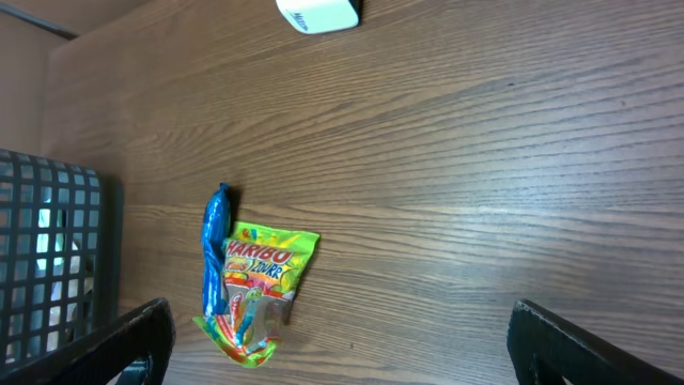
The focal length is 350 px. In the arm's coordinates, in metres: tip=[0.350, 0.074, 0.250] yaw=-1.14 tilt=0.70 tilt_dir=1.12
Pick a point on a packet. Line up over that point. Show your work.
Packet: pixel (267, 251)
Spot straight below the gripper: (473, 252)
Error right in the image ≈ -0.221 m
Error up in the image ≈ -0.006 m
Image right, in the arm's axes = (cos(yaw), sin(yaw)) = (cos(-1.14), sin(-1.14)) = (0.418, -0.909)
Image up, in the arm's axes = (-sin(yaw), cos(yaw)) = (0.909, 0.418)
Move = error right × image right + error up × image up = -0.221 × (0.418, -0.909) + (-0.006) × (0.909, 0.418) = (-0.098, 0.198) m
Goal = tip + move = (0.350, 0.074) + (-0.098, 0.198) = (0.252, 0.272) m
Length of the move = √((-0.098)² + 0.198²) = 0.221 m
Already lined up (within 0.02 m)? 0.221 ≥ 0.02, so no
